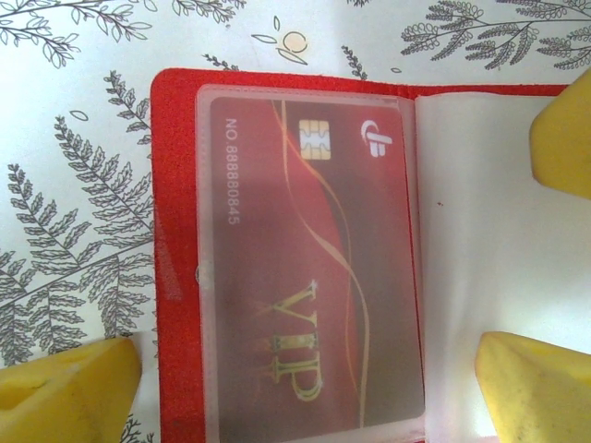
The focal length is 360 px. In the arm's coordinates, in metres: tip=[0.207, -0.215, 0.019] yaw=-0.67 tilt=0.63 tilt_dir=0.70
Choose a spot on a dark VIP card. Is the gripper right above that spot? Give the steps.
Dark VIP card: pixel (305, 194)
Where the gripper would land: (305, 353)
Offset right in the image ≈ 0.001 m
Offset up in the image ≈ 0.041 m
Image right, in the arm's axes = (cos(yaw), sin(yaw)) = (cos(-0.67), sin(-0.67)) = (0.784, -0.621)
Image up, in the arm's axes = (-sin(yaw), cos(yaw)) = (0.621, 0.784)
Move = offset right × image right + offset up × image up = 0.001 × (0.784, -0.621) + 0.041 × (0.621, 0.784) = (0.026, 0.032) m
Target = tip + move = (0.207, -0.215) + (0.026, 0.032) = (0.233, -0.183) m
Length of the move = √(0.026² + 0.032²) = 0.041 m
Lined up (within 0.02 m)? 0.041 ≥ 0.02, so no
